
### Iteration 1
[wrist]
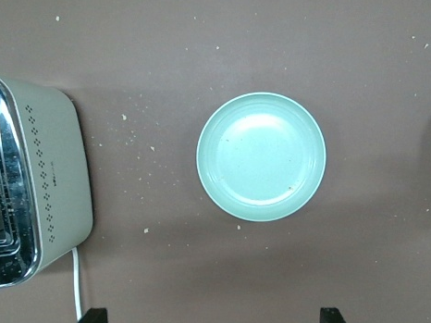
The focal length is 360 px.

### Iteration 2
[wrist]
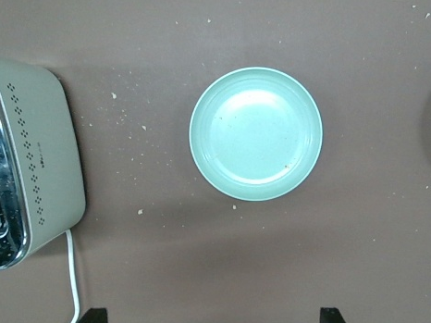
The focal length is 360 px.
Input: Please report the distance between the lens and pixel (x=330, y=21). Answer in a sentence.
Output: I'd estimate 53.0 centimeters.
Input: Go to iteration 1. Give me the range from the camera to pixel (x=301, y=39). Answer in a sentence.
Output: I'd say 55.4 centimeters.
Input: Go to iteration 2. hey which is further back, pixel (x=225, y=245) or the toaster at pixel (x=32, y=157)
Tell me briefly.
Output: Probably pixel (x=225, y=245).
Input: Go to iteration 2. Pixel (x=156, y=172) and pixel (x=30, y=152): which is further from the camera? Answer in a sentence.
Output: Pixel (x=156, y=172) is more distant.
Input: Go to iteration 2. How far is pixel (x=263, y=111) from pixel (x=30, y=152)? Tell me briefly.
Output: Roughly 31.7 centimeters in a straight line.
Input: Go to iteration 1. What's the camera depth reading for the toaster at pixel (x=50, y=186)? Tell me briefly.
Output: About 44.9 centimeters.
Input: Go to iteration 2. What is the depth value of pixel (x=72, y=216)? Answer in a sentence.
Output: It's 52.8 centimeters away.
